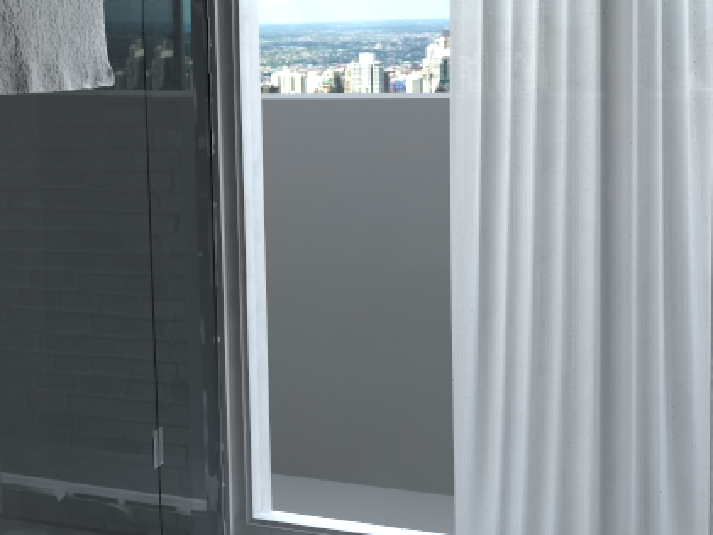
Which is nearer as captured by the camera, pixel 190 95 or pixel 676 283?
pixel 676 283

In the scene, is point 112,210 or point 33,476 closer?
point 33,476

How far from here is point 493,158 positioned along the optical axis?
3.52 meters

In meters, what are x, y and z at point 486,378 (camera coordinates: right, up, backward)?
(0.31, -0.26, -3.61)

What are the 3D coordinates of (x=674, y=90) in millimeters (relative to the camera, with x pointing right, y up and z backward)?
(693, 389, -3341)

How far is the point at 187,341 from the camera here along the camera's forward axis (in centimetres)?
379

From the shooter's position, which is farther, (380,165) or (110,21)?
(380,165)

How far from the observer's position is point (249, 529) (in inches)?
159

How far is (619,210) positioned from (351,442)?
3.21ft

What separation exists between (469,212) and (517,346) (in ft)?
1.10

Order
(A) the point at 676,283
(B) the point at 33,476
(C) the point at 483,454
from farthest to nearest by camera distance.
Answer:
1. (C) the point at 483,454
2. (A) the point at 676,283
3. (B) the point at 33,476

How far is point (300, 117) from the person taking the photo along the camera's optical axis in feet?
12.6

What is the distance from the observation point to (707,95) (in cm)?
334

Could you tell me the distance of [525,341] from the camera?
3619 mm

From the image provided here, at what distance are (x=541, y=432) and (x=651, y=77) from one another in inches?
34.0

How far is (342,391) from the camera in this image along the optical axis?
3.93 meters

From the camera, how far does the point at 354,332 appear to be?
3.89m

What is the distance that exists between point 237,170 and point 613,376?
3.60 feet

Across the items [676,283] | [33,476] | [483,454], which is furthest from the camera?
[483,454]

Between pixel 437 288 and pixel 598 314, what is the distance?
0.44m

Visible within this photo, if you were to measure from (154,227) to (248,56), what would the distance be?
562 mm

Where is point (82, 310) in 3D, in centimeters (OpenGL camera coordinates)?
(-62, -10, -333)

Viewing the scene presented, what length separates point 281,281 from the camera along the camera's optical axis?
3.95 m
